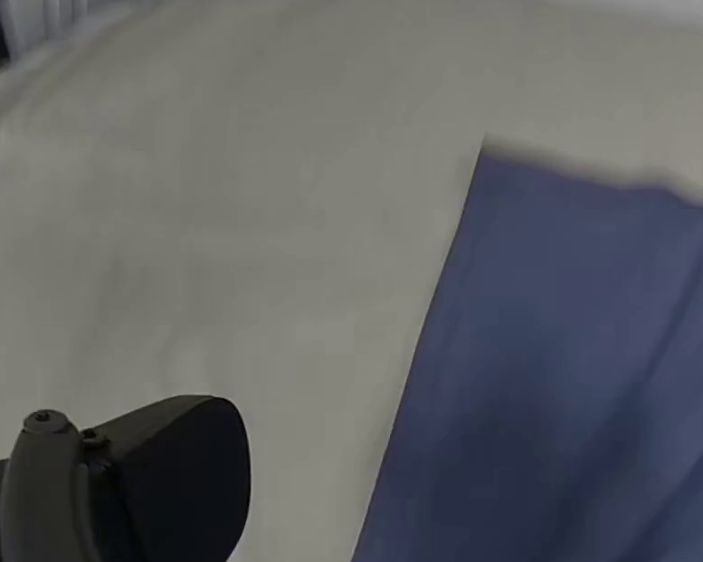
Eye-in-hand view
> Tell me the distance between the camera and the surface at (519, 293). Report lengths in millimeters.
364 mm
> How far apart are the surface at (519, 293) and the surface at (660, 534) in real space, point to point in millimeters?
194 mm
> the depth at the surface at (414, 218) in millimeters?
430 mm
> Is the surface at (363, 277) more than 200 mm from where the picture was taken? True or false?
True
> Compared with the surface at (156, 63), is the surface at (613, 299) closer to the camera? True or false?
True
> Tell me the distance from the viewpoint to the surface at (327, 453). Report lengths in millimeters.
306 mm
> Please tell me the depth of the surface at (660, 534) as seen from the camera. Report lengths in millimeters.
238 mm
